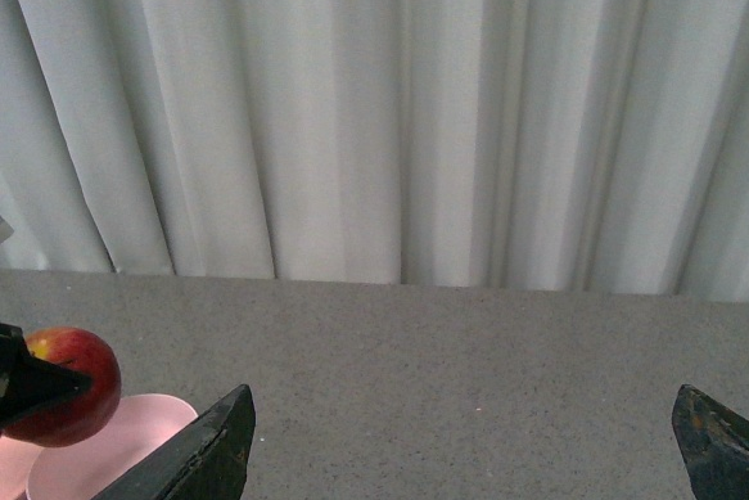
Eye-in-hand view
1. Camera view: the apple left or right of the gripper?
Left.
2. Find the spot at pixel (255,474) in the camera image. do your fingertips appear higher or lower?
Higher.
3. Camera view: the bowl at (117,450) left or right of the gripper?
Left.
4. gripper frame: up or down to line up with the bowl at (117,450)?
Down.
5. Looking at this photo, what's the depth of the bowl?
42.7 cm.
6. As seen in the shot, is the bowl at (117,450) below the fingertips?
Yes.
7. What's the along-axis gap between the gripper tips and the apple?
15.6 cm.
